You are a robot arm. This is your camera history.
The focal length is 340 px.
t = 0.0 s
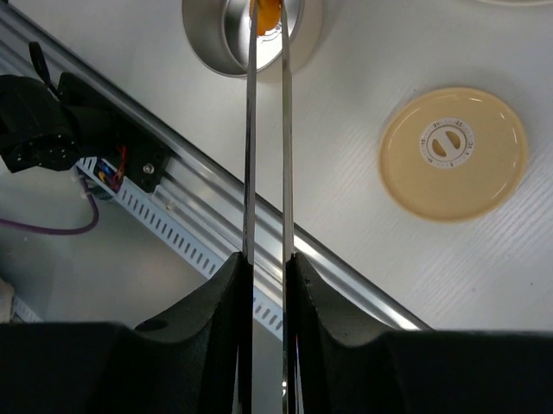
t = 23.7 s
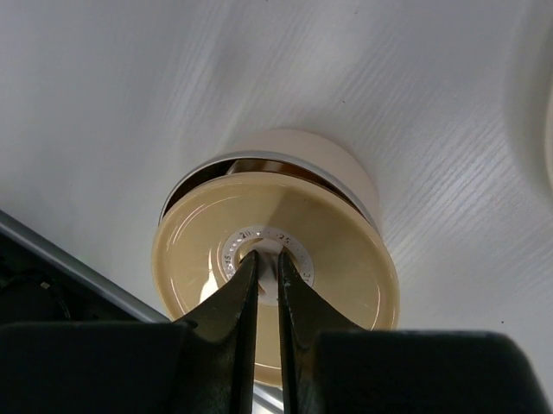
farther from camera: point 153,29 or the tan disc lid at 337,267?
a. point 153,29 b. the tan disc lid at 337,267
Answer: a.
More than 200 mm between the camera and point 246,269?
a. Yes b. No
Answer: b.
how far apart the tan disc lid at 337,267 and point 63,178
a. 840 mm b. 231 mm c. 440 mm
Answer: b.
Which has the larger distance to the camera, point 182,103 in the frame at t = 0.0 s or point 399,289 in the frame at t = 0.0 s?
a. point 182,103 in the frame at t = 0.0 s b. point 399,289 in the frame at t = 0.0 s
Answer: a.
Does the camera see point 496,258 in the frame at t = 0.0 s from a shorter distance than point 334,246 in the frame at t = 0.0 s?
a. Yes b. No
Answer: a.
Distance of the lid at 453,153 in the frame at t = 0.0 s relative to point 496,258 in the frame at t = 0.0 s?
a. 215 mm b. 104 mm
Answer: b.
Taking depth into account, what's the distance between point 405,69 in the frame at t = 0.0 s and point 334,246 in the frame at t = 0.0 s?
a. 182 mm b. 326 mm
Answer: a.
